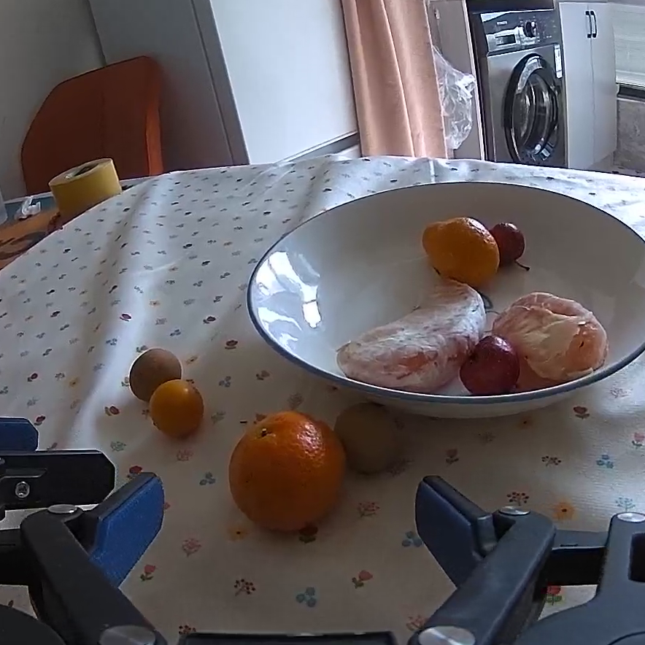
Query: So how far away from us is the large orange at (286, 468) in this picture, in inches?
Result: 6.9 in
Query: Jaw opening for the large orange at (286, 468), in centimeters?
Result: 3.8 cm
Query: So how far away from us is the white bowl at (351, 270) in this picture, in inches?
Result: 12.2 in
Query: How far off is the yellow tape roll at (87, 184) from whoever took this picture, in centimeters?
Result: 55.5 cm
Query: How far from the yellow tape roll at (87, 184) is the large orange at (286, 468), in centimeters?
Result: 49.2 cm
